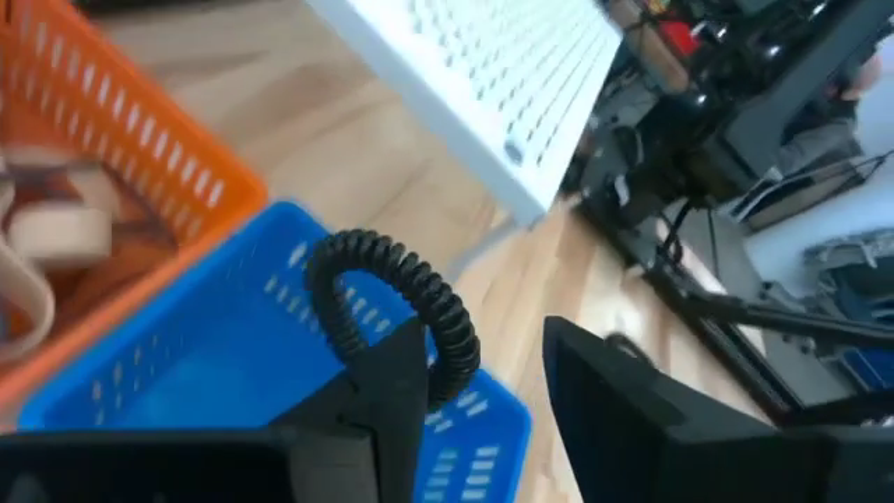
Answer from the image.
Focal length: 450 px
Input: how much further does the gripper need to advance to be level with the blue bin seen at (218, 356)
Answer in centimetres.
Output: 7.2cm.
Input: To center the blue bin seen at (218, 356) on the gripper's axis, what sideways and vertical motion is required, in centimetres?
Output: Left by 11.1cm, down by 5.3cm.
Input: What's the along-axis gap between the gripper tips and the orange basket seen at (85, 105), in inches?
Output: 3.8in.
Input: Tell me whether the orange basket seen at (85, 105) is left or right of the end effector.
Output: Left.
